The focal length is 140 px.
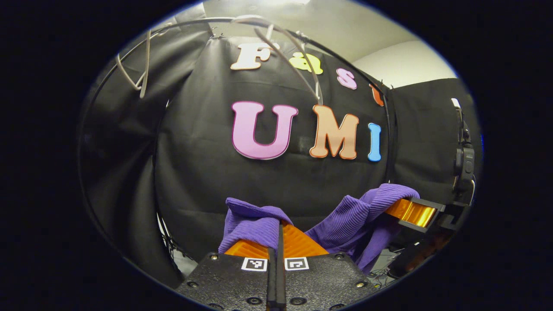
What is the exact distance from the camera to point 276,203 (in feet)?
1.917

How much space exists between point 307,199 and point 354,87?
873 millimetres

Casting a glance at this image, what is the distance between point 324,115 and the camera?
1.996 feet

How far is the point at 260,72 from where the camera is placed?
571 mm

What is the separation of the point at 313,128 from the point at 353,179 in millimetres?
395

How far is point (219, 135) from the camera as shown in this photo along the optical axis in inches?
20.49

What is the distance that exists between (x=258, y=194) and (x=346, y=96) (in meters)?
0.789

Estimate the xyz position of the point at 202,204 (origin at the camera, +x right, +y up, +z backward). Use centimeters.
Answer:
(-30.9, -21.7, -49.4)

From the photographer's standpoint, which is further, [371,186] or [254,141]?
[371,186]

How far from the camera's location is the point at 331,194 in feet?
2.127

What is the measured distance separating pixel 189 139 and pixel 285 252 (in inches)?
22.15

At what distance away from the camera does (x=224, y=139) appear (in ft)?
1.724

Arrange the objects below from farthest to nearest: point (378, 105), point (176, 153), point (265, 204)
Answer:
1. point (378, 105)
2. point (265, 204)
3. point (176, 153)

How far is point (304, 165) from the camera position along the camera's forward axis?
0.605 meters

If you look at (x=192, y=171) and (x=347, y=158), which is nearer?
(x=192, y=171)

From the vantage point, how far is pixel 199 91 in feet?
1.620

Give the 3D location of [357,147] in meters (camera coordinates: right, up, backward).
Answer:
(0.460, 0.072, -0.683)
